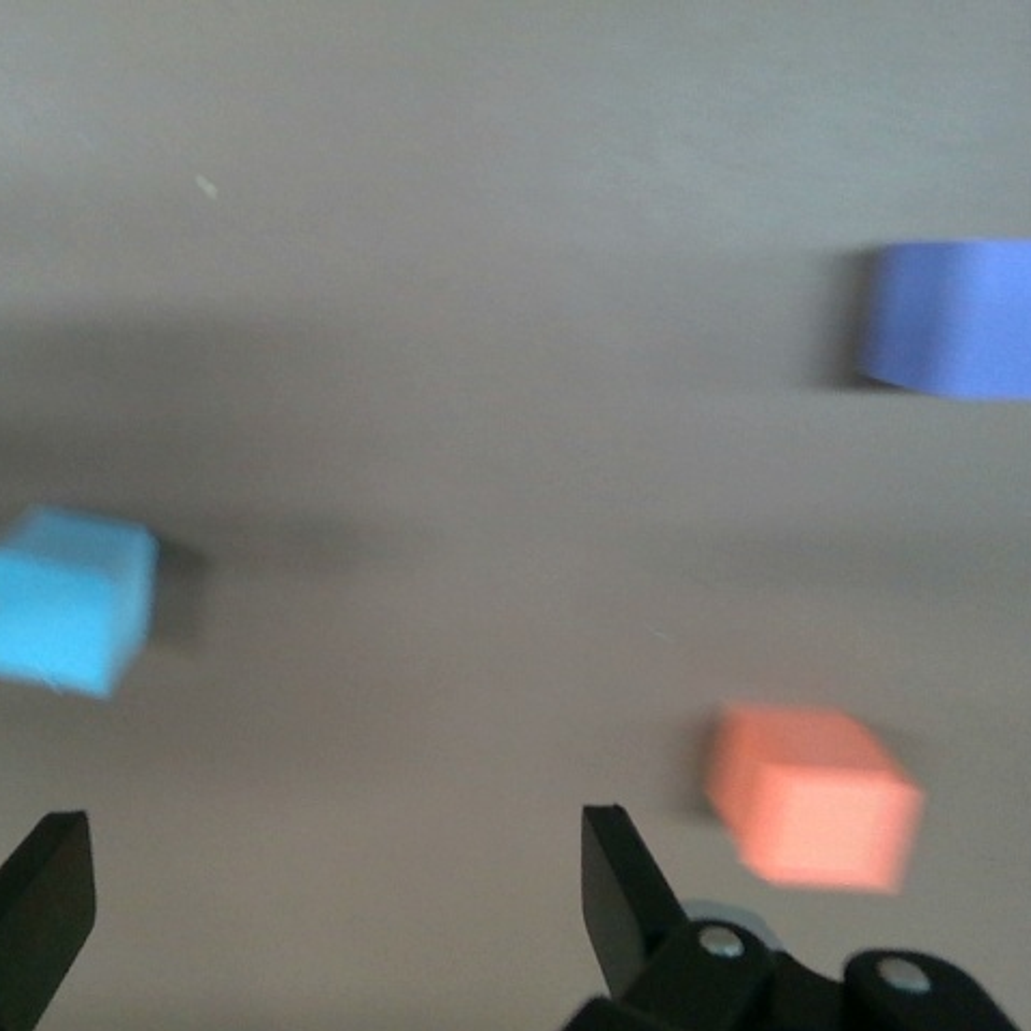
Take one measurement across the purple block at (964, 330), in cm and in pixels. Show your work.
Actual span ≈ 6.0 cm
Edge pixels: (964, 242), (964, 399)
Apparent span = 399 − 242 = 157 px
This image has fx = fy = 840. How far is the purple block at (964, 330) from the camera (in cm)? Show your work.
Distance from the camera = focal length × actual span ÷ apparent span = 840 × 6.0 ÷ 157 = 32.1 cm
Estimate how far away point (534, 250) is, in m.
0.374
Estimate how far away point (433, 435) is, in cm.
40.4
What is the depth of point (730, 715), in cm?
44.3
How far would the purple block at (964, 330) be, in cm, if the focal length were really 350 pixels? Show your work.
Distance from the camera = focal length × actual span ÷ apparent span = 350 × 6.0 ÷ 157 = 13.4 cm
